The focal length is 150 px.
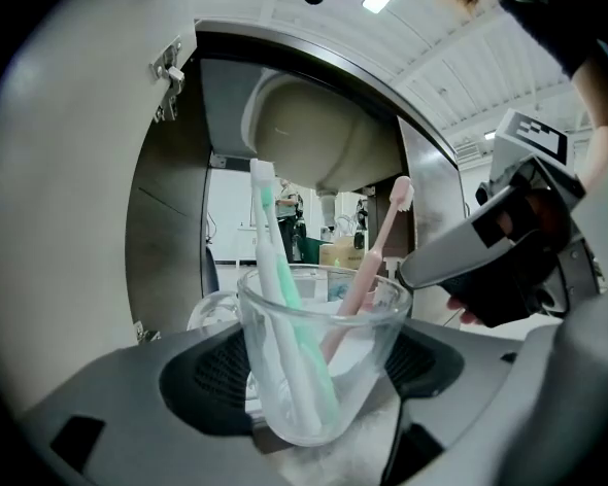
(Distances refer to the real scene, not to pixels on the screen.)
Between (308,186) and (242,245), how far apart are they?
2.75m

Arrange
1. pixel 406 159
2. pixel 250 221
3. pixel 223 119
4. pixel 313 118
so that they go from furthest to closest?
pixel 250 221
pixel 223 119
pixel 313 118
pixel 406 159

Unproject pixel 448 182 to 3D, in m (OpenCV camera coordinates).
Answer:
(0.369, -0.158, 0.293)

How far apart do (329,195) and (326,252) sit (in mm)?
2616

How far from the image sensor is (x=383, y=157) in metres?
0.35

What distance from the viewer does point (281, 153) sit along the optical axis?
358 mm

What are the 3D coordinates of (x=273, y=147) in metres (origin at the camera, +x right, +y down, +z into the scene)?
(-0.077, -0.236, 0.350)

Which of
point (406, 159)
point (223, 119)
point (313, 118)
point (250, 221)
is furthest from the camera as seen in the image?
point (250, 221)

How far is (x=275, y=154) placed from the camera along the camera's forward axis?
37.0cm

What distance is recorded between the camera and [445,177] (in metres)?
0.29

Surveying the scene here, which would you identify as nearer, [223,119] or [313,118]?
[313,118]

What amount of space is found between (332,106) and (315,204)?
155.82 inches

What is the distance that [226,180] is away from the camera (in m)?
3.30

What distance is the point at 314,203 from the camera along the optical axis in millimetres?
4104

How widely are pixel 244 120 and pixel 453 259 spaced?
1.643 feet

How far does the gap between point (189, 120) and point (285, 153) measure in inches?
8.86

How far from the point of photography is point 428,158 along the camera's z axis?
0.25m

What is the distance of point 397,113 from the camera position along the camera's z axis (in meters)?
0.22

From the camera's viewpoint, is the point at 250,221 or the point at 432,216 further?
the point at 250,221

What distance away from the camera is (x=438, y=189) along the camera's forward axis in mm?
262

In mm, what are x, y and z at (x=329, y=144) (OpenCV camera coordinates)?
(54, -221, 313)

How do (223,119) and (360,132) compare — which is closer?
(360,132)

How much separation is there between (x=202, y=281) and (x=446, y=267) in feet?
1.78
